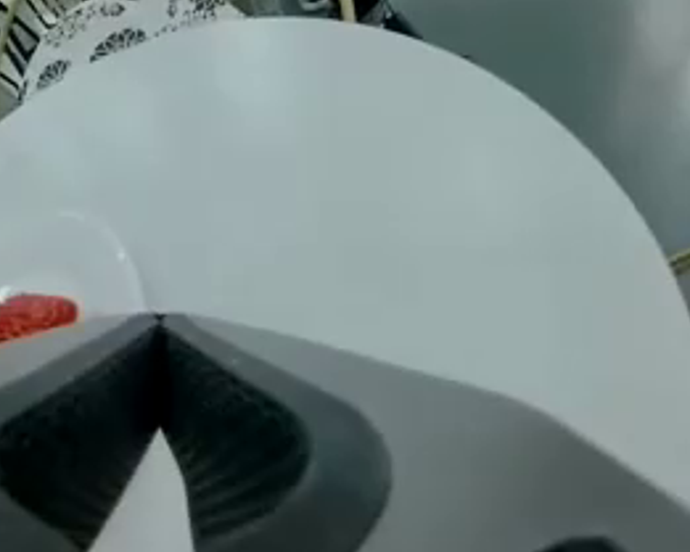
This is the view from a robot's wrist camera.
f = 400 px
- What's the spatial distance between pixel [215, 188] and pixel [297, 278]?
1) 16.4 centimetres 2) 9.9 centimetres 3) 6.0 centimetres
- 3) 6.0 centimetres
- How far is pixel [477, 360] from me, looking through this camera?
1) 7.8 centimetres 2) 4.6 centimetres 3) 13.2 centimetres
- 3) 13.2 centimetres
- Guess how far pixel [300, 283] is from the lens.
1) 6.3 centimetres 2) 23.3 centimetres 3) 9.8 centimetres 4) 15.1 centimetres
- 4) 15.1 centimetres
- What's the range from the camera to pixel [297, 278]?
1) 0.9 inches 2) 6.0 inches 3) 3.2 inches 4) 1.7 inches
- 2) 6.0 inches
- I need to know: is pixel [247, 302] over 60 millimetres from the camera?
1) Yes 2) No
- 1) Yes
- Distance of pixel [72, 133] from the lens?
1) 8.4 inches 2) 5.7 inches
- 1) 8.4 inches
